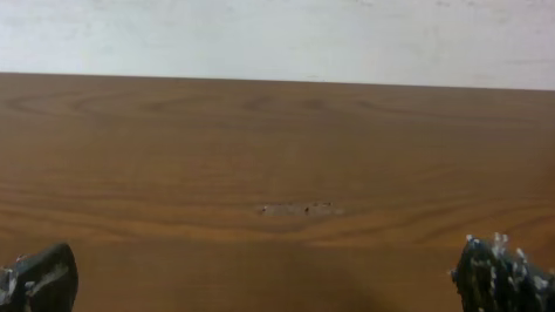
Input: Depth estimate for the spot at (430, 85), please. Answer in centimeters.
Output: 63.5
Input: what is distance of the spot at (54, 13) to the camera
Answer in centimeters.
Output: 53.7
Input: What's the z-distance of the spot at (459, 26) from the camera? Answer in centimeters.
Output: 58.7
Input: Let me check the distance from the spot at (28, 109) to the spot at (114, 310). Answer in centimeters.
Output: 36.0
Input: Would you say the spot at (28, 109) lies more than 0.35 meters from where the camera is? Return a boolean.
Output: true
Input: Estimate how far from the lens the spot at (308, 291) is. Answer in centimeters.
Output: 29.0
